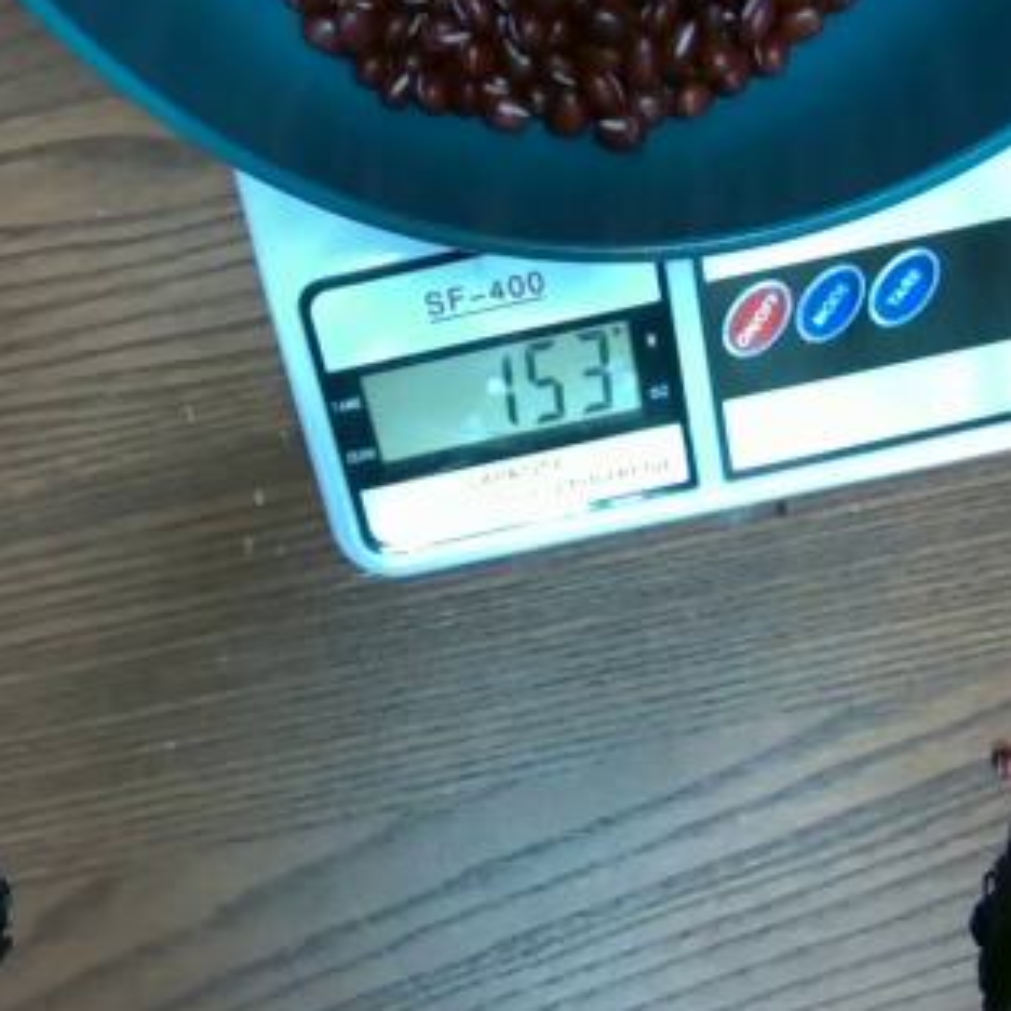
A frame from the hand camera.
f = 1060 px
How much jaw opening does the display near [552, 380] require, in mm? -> 18
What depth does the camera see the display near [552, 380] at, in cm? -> 20.5
